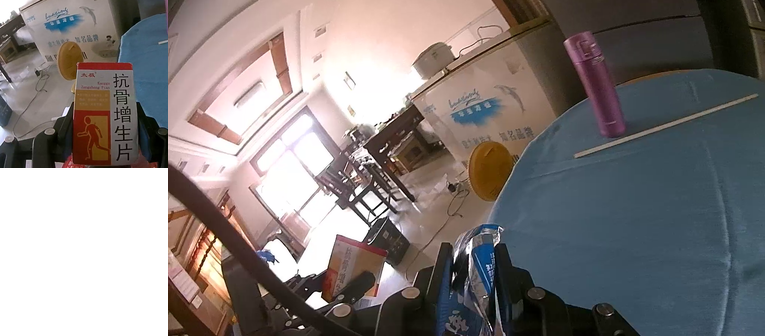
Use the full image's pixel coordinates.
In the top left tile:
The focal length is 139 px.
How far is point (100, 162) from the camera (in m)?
0.078
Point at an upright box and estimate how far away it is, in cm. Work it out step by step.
Position in the image: (104, 113)
Opposite edges: (73, 113), (137, 114)
Span in the image = √((137 - 73)² + (114 - 113)²) = 64 px
Actual span ≈ 4.6 cm
Depth = focal length × actual span / span in the image = 139 × 4.6 / 64 = 10.0 cm
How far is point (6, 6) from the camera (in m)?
2.085
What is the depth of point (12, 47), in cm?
273.0
